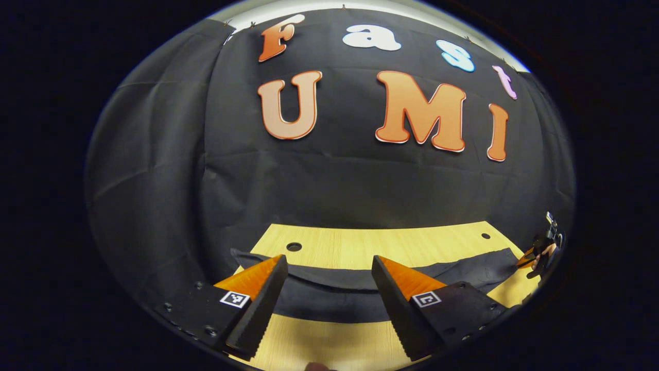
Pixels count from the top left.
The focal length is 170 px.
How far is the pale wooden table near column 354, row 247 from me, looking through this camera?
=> It's roughly 55.1 cm from the lens.
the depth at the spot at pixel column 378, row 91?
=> Roughly 48.1 cm from the viewpoint.
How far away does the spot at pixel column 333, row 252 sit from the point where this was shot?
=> 52.4 cm from the camera.
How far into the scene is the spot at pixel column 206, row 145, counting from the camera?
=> That's 62.6 cm.
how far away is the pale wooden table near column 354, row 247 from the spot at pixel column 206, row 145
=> 85.5 cm or so.
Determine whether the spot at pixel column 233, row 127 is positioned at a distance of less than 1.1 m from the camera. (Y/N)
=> Y
